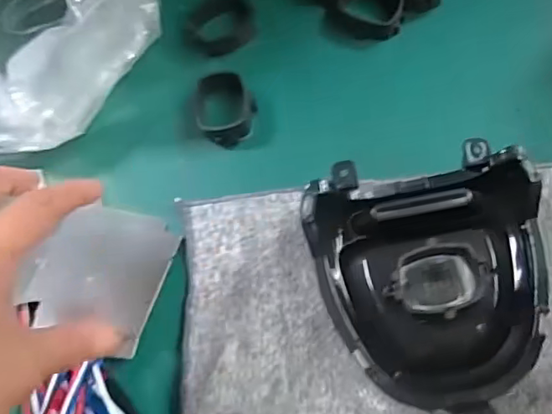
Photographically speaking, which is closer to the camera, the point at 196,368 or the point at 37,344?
the point at 37,344

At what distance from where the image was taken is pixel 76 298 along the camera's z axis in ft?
1.098

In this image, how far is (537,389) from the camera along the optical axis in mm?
283

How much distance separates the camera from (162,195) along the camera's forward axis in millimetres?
384

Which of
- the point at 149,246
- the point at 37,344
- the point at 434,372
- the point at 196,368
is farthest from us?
the point at 149,246

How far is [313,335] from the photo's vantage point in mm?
316

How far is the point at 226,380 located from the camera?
0.987 feet

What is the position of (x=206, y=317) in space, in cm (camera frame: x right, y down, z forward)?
(-4.0, 6.6, 33.4)

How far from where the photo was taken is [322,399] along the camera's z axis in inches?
12.01

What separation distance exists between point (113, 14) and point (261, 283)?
18.8 cm

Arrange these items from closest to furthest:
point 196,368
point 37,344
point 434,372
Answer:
point 37,344 → point 434,372 → point 196,368

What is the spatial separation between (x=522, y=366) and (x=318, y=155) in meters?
0.224

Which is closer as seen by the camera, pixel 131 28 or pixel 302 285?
pixel 302 285

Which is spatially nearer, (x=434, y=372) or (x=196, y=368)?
(x=434, y=372)

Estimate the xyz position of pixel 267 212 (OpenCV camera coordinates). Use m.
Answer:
(-0.004, 0.003, 0.345)

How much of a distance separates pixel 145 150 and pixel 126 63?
0.062 metres

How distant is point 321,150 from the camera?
1.401 ft

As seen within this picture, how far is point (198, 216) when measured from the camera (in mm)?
360

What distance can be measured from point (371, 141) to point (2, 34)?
0.288m

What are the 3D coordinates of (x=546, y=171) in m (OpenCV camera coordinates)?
(0.179, -0.024, 0.333)

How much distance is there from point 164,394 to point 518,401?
8.07 inches

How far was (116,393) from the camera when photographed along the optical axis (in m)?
0.333

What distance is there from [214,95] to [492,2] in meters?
0.248
